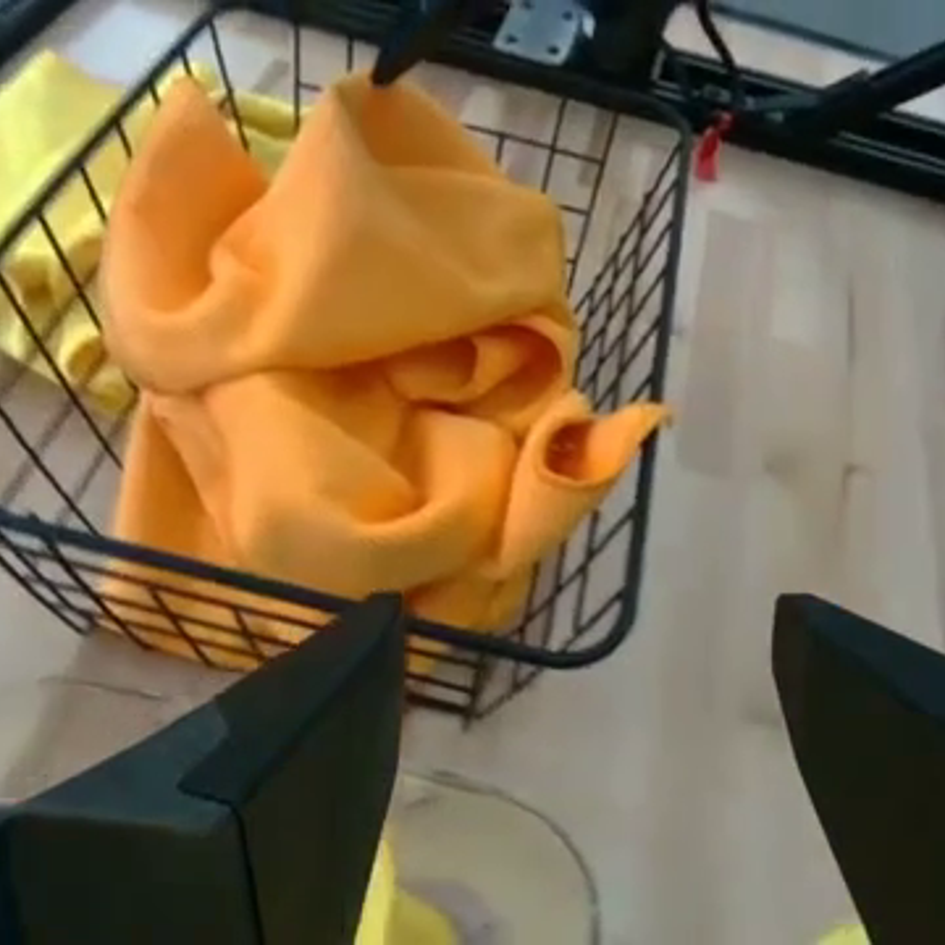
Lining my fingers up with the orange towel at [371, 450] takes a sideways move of 6 centimetres to the left.
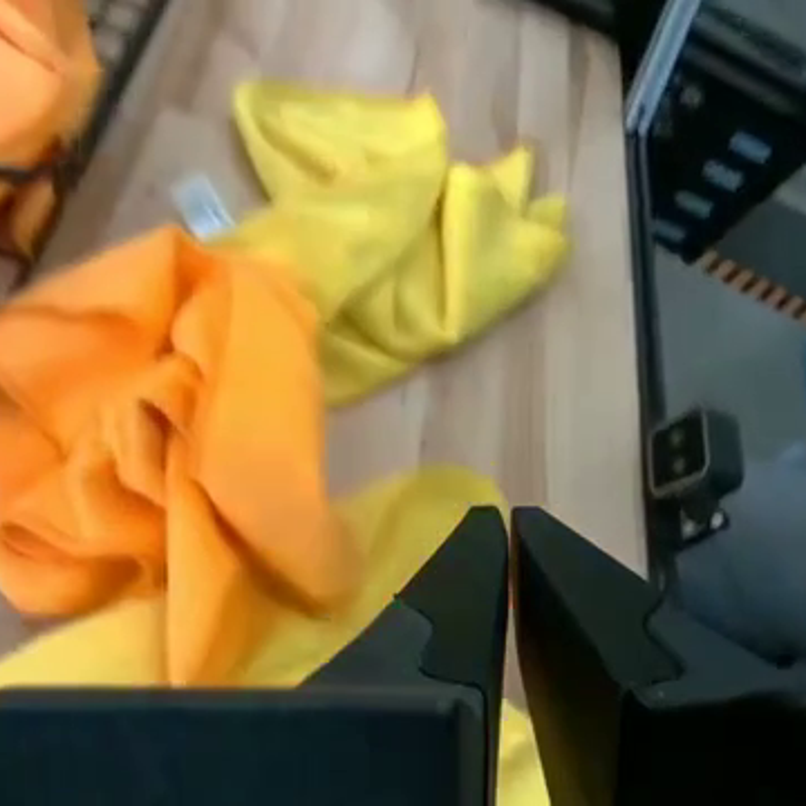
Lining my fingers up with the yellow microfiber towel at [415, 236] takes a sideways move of 3 centimetres to the left.
